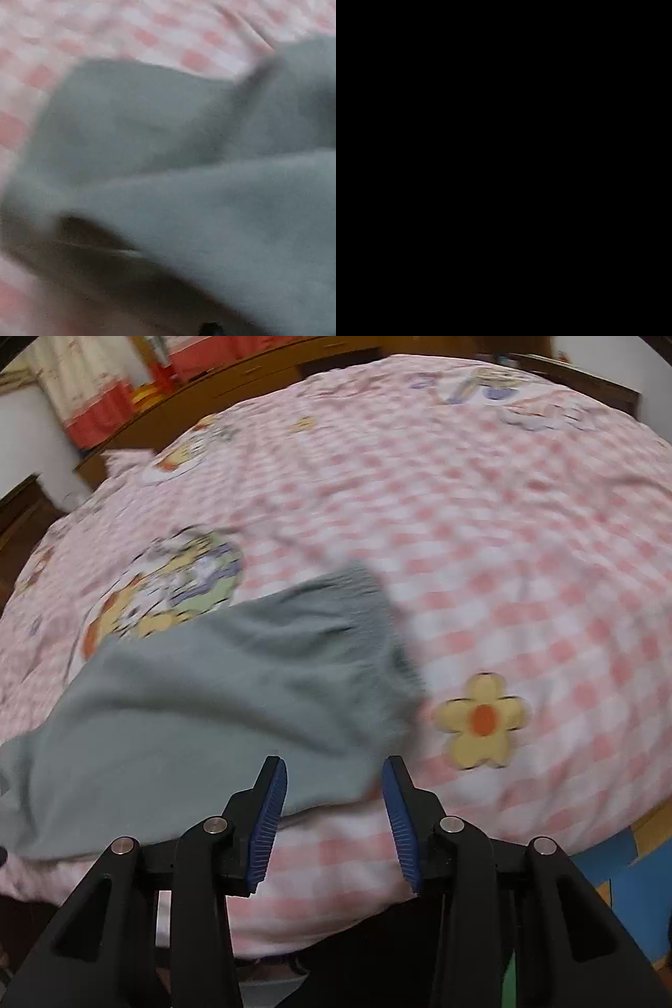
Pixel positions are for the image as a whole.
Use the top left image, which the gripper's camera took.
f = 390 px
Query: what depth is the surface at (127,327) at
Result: 15.6 cm
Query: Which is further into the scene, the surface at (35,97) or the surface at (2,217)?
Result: The surface at (35,97)
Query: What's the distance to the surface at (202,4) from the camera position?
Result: 29.8 cm
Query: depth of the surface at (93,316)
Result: 15.7 cm
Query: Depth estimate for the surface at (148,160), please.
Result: 18.0 cm
